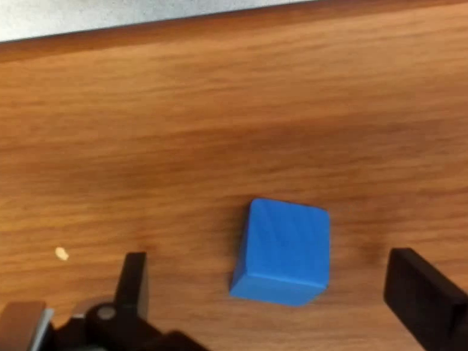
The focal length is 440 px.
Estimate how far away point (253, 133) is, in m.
0.158
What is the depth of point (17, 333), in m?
0.102
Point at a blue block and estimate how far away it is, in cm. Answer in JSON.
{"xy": [287, 248], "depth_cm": 15.6}
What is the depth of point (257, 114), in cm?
15.6
